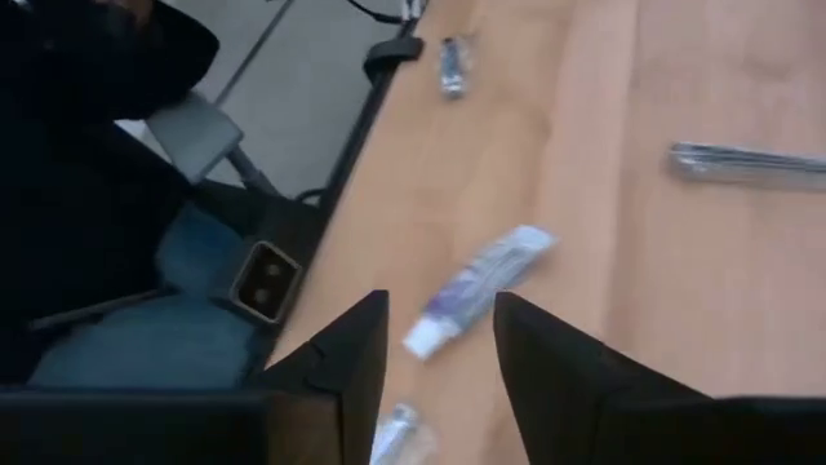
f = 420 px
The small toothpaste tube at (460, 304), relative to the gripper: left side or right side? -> My answer: right.
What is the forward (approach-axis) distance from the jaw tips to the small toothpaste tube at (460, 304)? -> About 10.8 cm.
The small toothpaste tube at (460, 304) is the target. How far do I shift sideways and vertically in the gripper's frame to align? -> Move the gripper 1.7 cm right and 6.2 cm down.
